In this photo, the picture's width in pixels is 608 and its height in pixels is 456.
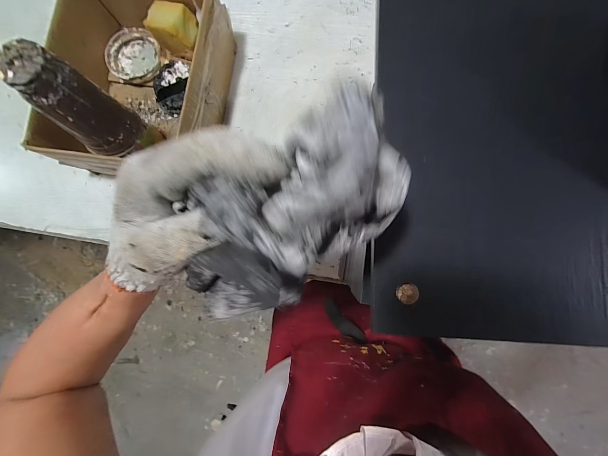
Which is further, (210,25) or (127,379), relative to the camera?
(127,379)

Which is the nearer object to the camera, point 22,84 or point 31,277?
point 22,84

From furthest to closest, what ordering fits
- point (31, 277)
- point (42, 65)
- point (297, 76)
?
point (31, 277), point (297, 76), point (42, 65)

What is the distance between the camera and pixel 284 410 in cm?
21.2

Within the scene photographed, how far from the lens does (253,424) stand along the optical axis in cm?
20.7

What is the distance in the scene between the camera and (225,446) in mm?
192

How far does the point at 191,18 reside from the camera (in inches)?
18.74

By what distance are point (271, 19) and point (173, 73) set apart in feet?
0.76

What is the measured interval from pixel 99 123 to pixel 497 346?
5.205 feet

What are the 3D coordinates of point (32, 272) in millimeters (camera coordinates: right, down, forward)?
(-1533, 253, 1515)

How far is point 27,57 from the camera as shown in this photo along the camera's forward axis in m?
0.29

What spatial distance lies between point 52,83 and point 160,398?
4.905ft

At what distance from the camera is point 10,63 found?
0.29 m

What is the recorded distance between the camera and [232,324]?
1339 mm

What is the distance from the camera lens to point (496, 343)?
1.21 metres

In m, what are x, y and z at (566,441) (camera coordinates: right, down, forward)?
(1.145, 0.930, 1.170)

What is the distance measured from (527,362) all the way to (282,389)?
147.5 centimetres

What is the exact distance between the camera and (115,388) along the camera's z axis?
4.547 feet

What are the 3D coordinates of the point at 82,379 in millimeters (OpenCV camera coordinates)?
(-200, 137, 242)

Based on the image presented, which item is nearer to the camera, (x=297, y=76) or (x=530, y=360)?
(x=297, y=76)

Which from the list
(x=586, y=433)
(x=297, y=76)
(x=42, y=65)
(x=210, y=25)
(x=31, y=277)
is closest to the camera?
(x=42, y=65)

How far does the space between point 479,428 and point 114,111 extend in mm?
549

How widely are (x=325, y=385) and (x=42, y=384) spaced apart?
244mm
